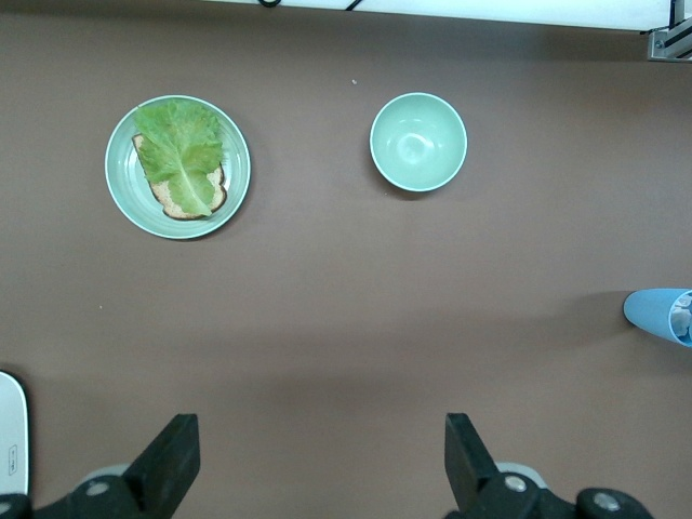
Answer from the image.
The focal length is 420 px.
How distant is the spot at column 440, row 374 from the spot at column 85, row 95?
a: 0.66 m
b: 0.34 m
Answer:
a
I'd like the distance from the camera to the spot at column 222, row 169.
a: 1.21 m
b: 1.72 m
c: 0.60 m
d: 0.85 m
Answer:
c
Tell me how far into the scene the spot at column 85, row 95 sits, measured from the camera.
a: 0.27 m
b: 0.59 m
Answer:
b
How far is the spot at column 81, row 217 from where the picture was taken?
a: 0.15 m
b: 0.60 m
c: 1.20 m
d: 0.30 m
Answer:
b
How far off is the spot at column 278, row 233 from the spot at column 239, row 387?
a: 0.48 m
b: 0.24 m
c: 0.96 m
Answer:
b
